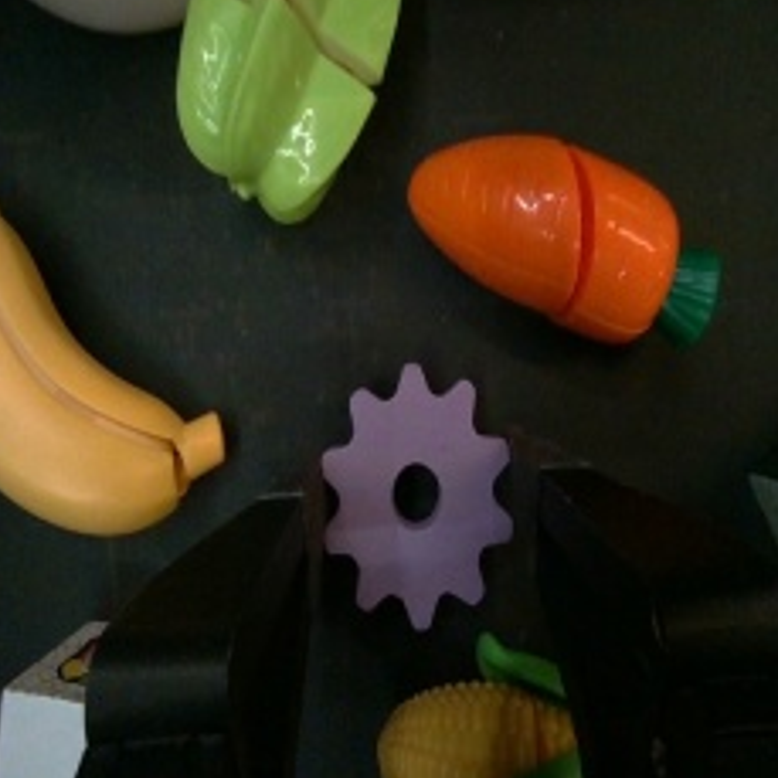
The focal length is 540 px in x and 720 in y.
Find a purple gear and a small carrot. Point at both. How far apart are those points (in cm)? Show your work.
Purple gear: pixel (419, 562), depth ≈ 14.3 cm
Small carrot: pixel (555, 229), depth ≈ 13.5 cm
Difference across the image ≈ 7.4 cm
Depth difference = 14.3 - 13.5 = 0.8 cm
Distance = √(difference across the image² + depth difference²) = √(7.4² + 0.8²) = 7.4 cm
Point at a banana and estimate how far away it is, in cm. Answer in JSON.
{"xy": [69, 443], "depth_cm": 13.6}
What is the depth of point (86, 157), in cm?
16.0
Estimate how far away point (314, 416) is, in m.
0.164
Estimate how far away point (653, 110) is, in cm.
16.4
